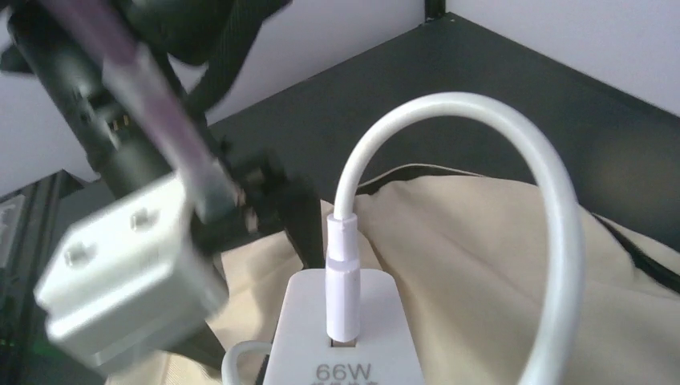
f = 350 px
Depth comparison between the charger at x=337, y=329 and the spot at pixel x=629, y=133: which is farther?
the spot at pixel x=629, y=133
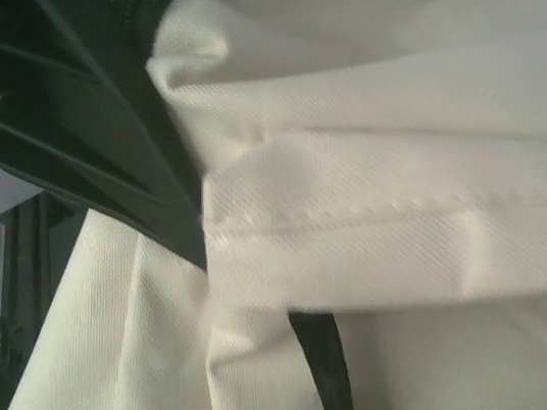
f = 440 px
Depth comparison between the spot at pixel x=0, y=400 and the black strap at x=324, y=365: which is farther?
the spot at pixel x=0, y=400
